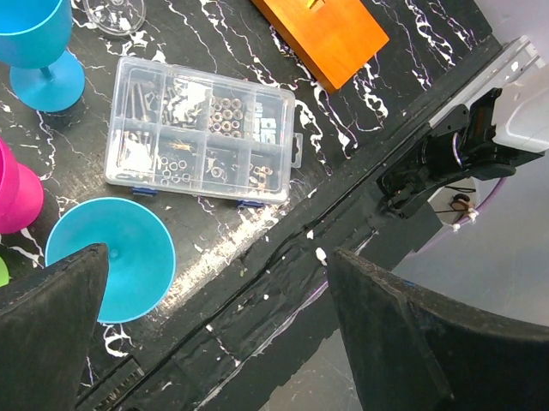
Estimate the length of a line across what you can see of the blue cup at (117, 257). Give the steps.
True span: about 8.5 cm
Opposite edges: (73, 208), (158, 302)
Span in the image = sqrt((158 - 73)^2 + (302 - 208)^2) = 127 px
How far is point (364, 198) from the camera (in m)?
0.500
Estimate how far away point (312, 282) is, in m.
0.467
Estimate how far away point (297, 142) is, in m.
0.437
